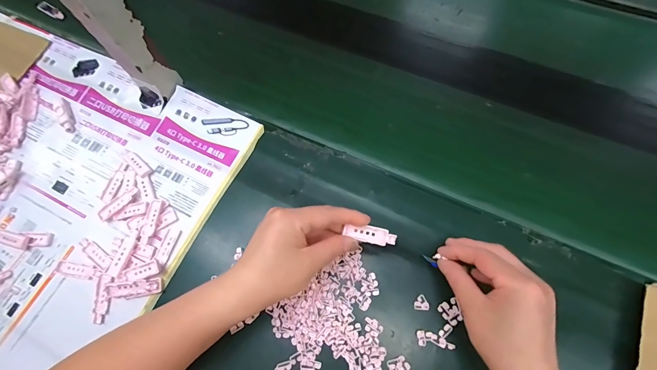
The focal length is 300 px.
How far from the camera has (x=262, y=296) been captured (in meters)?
0.252

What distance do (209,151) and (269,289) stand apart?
0.749 ft

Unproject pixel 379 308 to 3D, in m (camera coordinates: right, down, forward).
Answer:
(0.055, 0.132, 0.328)

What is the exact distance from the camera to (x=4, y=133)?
0.427m

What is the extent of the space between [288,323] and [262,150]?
0.698 feet

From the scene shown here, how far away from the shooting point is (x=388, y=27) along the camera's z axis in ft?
3.395

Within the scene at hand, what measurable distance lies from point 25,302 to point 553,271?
603mm

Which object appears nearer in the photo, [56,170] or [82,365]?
[82,365]

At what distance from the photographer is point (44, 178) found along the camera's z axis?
400 mm

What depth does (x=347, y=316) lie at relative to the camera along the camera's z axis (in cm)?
32.5

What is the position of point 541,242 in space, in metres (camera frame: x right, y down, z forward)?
(0.240, 0.064, 0.342)

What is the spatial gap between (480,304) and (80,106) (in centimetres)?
56.3

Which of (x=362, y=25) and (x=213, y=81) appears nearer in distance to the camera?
(x=213, y=81)

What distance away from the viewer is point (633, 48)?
0.833 metres

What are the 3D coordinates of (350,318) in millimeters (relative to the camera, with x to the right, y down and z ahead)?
(24, 143, 325)

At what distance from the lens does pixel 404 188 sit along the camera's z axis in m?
0.369

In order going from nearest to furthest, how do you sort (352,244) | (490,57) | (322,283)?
(352,244) → (322,283) → (490,57)

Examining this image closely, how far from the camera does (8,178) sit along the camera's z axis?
393mm

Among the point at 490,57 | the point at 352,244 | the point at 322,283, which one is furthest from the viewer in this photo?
the point at 490,57

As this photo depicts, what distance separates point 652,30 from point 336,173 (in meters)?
1.017

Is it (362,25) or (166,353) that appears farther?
(362,25)

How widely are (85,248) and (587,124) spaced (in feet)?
4.228

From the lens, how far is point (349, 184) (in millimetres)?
380
